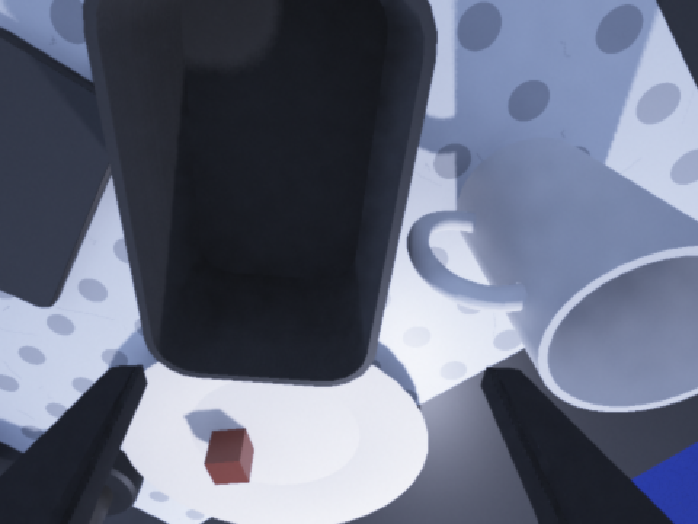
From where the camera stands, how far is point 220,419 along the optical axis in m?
0.323

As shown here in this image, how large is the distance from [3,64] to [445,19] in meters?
0.202

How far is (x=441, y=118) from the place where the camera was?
21.3 cm

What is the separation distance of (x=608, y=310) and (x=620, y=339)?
0.017m

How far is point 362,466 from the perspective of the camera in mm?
355

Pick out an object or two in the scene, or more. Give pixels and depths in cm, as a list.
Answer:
- cube (230, 456): 31.0 cm
- mug (582, 242): 14.8 cm
- bin (262, 173): 22.0 cm
- plate (293, 443): 34.2 cm
- phone (21, 169): 20.5 cm

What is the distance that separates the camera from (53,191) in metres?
0.212

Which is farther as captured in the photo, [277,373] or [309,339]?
[309,339]

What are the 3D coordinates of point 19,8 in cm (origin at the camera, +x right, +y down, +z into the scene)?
(-14.8, -11.4, 17.5)

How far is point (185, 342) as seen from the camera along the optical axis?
0.634 ft

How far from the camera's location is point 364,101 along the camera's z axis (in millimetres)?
204

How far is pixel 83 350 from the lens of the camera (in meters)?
0.284

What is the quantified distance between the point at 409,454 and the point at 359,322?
0.183 metres

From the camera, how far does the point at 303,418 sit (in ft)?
1.068

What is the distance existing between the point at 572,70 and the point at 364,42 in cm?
9.7

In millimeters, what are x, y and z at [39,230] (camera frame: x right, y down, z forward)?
(-177, -18, 224)

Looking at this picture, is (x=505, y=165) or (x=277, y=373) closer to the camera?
(x=277, y=373)
